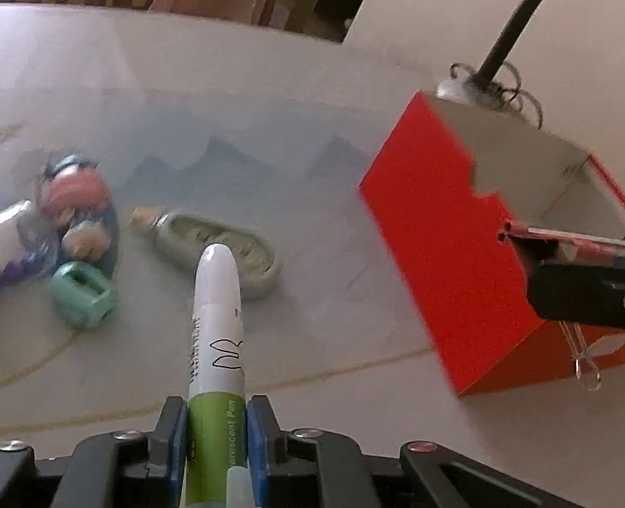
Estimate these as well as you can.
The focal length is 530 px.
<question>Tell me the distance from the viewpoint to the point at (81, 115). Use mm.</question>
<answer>372 mm.</answer>
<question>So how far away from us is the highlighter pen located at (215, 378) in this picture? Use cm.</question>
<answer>14.9 cm.</answer>
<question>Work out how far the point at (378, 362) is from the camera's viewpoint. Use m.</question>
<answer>0.331 m.</answer>
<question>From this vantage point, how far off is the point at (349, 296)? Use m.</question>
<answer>0.361 m.</answer>
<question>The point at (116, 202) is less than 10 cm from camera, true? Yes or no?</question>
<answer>No.</answer>
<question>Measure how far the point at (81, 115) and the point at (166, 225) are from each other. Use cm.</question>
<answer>14.3 cm.</answer>
